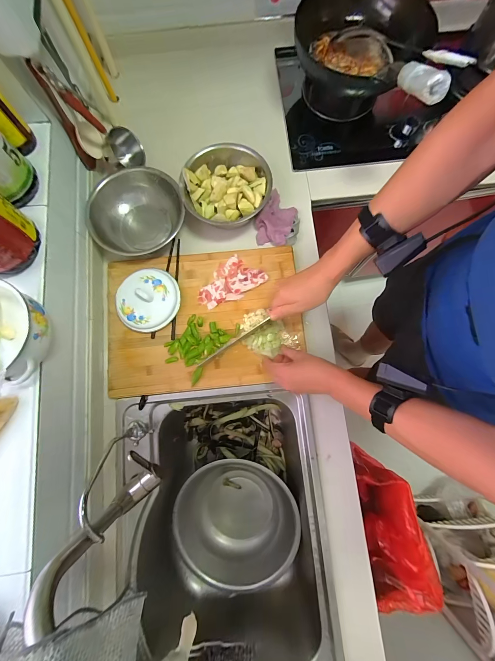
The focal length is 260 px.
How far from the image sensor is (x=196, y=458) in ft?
2.473

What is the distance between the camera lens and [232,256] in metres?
0.638

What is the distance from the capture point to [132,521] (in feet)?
1.903

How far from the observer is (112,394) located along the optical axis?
0.587 m

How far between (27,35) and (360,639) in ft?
4.075

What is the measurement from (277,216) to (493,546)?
1383mm

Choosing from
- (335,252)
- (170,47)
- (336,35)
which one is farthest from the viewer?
(170,47)

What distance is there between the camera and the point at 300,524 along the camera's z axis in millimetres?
643

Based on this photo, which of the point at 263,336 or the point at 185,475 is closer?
the point at 263,336

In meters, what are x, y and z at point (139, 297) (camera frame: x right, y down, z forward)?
(-0.238, -0.073, 0.581)

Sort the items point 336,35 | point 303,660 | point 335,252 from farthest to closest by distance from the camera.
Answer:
1. point 336,35
2. point 303,660
3. point 335,252

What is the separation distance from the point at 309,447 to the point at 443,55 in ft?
2.857

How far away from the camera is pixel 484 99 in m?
0.277

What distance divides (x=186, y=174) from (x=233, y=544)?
0.950 m

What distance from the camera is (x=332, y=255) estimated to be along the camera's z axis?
1.445ft

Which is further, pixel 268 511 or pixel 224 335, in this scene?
pixel 268 511

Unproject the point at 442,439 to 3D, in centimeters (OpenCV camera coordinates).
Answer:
(23.8, 13.3, 32.0)

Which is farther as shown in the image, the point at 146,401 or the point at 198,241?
the point at 198,241

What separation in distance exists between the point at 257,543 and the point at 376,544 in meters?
0.303

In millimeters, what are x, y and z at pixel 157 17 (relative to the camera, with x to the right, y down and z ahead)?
(-246, -854, 719)

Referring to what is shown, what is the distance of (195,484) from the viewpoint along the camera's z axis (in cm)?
68.0

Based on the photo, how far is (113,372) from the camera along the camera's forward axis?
1.932 feet

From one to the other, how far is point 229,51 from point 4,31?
650 millimetres
